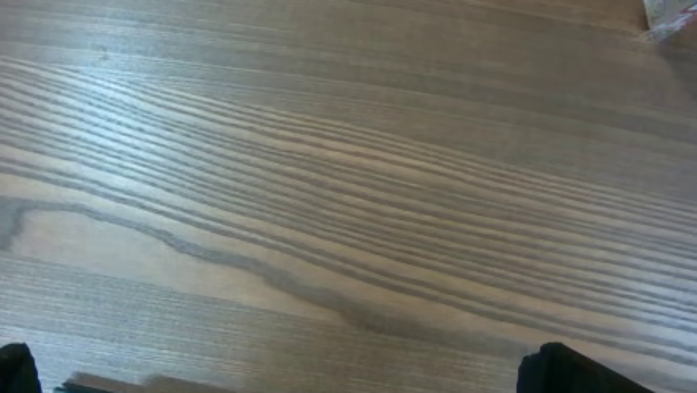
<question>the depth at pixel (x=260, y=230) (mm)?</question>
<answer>Approximately 391 millimetres.</answer>
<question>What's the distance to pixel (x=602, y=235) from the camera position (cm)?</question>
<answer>Approximately 41.1 centimetres.</answer>
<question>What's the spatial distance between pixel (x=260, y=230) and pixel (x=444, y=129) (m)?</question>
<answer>Approximately 0.162 metres.</answer>
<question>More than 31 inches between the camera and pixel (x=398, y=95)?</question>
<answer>No.</answer>
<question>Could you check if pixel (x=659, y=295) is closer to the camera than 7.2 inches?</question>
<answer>No.</answer>
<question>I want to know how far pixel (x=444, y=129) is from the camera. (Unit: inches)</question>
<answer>Approximately 16.1 inches.</answer>
